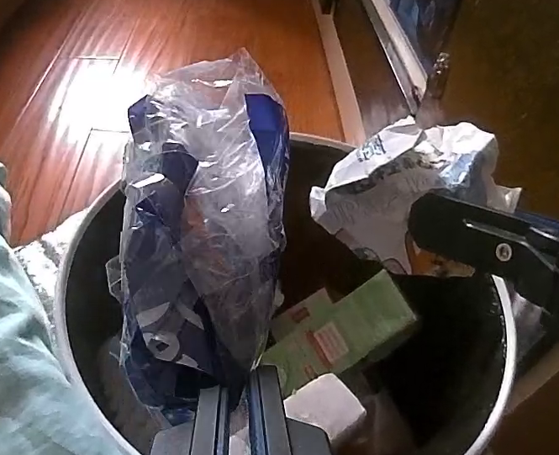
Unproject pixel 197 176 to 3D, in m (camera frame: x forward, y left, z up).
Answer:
(0.128, 0.020, 0.013)

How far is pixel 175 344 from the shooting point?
0.112 meters

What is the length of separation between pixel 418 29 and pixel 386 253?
0.650m

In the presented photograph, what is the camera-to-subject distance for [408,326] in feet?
0.840

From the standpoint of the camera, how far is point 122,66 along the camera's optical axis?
1.155m

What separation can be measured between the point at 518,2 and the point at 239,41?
100.1cm

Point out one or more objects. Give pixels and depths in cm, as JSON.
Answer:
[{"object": "green box", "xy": [343, 335], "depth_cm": 26.2}]

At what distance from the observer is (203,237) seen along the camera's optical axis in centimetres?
12.2

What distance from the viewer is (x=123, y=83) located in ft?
3.632

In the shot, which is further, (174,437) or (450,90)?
(450,90)

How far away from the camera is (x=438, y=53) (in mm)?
568

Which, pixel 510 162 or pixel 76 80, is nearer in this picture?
pixel 510 162

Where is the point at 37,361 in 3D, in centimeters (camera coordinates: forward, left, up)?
(15.4, 7.9, -4.4)

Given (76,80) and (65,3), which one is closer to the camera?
(76,80)

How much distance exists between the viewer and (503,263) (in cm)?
13.4

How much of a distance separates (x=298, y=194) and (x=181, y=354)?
0.190 m

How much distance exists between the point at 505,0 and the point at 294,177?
30.4 centimetres

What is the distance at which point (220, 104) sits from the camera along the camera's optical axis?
0.142 m
